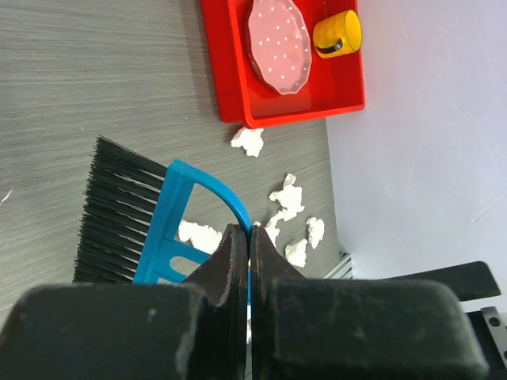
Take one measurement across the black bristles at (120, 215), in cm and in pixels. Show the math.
Real span ~ 3.2 cm
Edge pixels: (83, 207), (150, 222)
Span in the image = sqrt((150 - 83)**2 + (222 - 207)**2) = 69 px
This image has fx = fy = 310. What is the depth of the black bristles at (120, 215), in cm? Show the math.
Distance = focal length * real span / span in the image = 310 * 3.2 / 69 = 14.4 cm
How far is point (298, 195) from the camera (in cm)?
68.5
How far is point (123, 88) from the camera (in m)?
0.41
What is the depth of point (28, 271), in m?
0.34
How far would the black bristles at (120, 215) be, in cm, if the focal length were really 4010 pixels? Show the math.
Distance = focal length * real span / span in the image = 4010 * 3.2 / 69 = 186.0 cm
